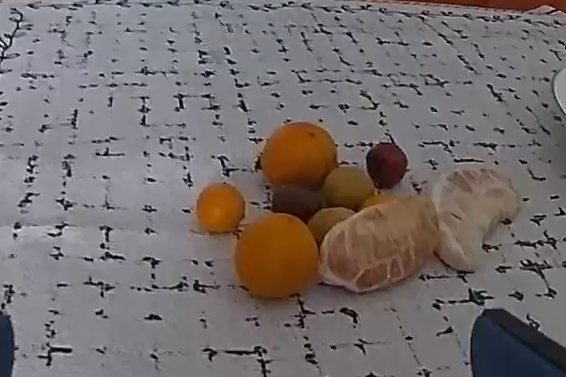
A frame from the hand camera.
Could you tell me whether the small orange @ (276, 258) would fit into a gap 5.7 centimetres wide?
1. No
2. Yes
2. Yes
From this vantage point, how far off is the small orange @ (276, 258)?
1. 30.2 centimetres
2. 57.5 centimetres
1. 30.2 centimetres
